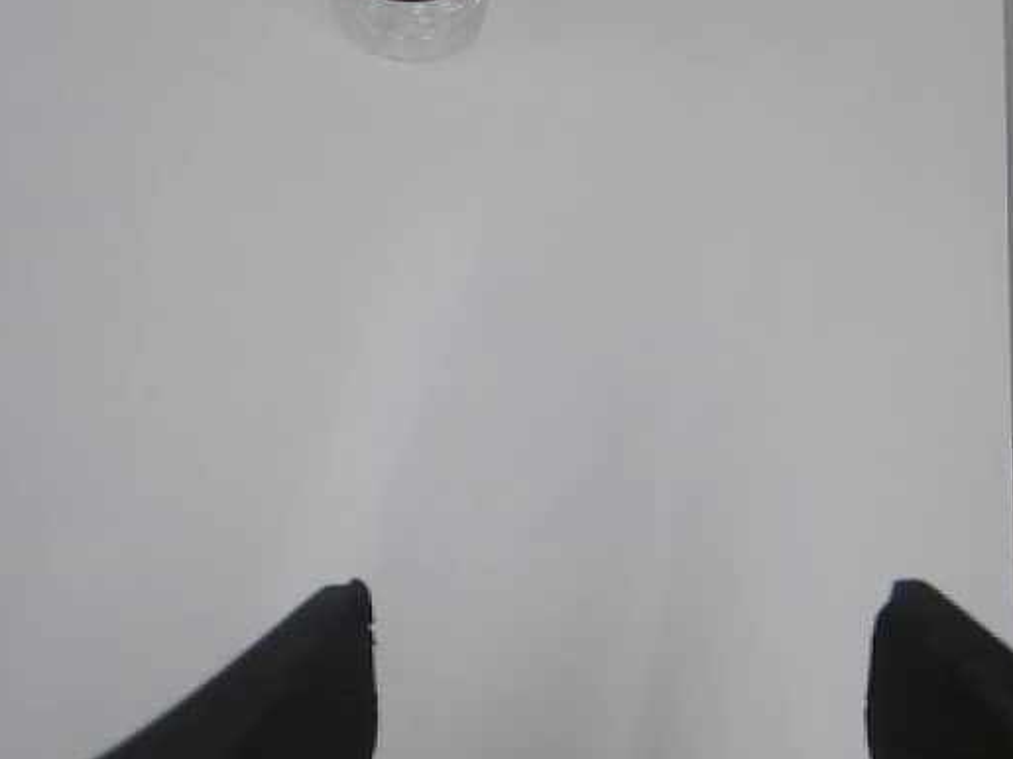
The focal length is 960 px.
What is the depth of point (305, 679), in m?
0.093
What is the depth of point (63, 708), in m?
0.288
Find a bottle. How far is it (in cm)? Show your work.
Pixel: (402, 16)
Opposite edges: (343, 18), (482, 18)
Size in the image = 482 - 343 = 139 px
True size ~ 5.8 cm
Distance from the camera = focal length * true size / size in the image = 960 * 5.8 / 139 = 40.1 cm
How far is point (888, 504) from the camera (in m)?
0.368
